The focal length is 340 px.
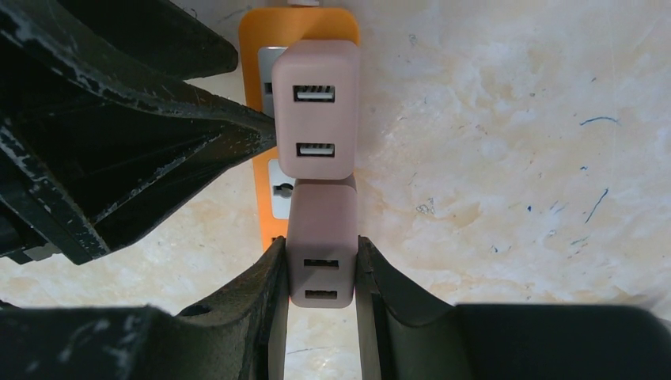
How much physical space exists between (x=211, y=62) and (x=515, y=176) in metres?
0.172

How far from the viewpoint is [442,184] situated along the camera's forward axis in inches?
7.82

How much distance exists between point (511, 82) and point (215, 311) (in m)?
0.170

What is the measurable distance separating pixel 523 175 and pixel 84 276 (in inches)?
11.96

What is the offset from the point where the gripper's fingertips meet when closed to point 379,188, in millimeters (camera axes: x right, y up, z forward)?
(30, 23, 53)

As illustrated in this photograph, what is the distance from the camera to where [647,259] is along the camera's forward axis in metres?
0.220

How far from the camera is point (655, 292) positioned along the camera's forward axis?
23.3 centimetres

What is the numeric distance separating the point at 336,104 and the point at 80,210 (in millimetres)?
75

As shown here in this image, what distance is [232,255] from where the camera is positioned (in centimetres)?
23.1

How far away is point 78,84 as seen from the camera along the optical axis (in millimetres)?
63

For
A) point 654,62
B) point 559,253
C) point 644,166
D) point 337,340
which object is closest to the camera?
point 654,62

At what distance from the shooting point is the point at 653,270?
8.83 inches

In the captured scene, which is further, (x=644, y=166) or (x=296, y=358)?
(x=296, y=358)

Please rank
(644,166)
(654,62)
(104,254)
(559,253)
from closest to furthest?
(104,254), (654,62), (644,166), (559,253)

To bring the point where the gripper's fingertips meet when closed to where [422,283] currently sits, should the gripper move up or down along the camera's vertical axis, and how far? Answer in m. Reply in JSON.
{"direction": "down", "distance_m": 0.042}

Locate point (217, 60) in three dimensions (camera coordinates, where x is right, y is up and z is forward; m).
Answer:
(-0.055, 0.061, 0.158)

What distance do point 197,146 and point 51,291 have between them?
0.236 meters

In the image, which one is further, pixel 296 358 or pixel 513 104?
pixel 296 358

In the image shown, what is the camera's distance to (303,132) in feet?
0.344

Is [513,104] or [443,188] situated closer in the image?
[513,104]

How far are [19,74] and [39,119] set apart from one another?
1.1 centimetres

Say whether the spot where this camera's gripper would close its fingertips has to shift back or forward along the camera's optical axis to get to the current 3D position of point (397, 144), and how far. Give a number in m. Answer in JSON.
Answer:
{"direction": "forward", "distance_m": 0.039}

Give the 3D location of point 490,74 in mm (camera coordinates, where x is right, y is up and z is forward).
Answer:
(76, 58, 168)

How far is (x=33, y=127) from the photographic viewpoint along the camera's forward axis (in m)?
0.072

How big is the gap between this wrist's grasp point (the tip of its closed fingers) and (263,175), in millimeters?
46

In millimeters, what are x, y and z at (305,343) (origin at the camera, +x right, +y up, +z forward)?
(-24, -121, 273)

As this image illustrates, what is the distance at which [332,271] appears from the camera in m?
0.121
